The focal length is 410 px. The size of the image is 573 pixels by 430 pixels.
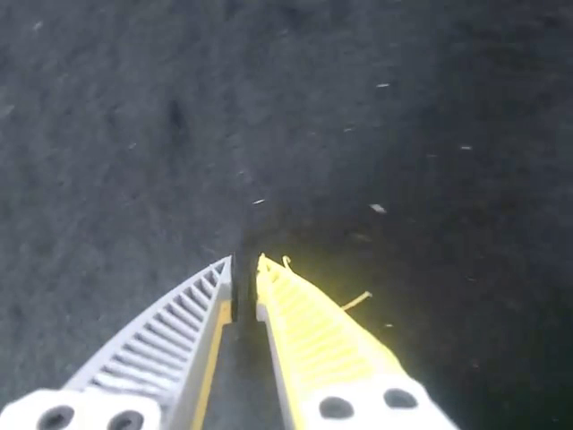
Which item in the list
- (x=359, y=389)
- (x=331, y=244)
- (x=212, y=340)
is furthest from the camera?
(x=331, y=244)

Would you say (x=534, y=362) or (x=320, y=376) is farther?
(x=534, y=362)

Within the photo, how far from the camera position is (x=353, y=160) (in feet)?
0.41

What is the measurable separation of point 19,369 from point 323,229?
113 mm

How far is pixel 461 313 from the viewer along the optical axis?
121mm

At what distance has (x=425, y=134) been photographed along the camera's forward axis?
124 mm

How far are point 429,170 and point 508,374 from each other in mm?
64

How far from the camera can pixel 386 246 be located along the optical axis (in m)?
0.12

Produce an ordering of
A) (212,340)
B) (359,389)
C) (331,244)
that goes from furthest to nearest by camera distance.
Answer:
(331,244), (212,340), (359,389)

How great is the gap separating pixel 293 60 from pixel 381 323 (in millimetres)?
86

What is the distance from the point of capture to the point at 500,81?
0.399ft

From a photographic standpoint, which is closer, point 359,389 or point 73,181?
point 359,389

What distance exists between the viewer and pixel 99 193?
0.14 metres

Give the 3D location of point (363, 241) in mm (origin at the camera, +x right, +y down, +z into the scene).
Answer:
(27, 10, 125)

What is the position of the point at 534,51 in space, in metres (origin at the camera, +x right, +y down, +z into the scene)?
(0.076, -0.047, 0.121)

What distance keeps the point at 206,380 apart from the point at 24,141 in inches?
4.05

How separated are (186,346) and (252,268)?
4.3 cm

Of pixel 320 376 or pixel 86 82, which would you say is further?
pixel 86 82

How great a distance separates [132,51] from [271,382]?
0.12m

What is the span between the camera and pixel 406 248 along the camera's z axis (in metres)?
0.12

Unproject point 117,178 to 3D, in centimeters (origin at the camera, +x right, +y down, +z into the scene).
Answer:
(-5.2, -1.0, 13.4)

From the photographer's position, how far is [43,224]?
13.7cm

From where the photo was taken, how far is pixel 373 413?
0.07 m
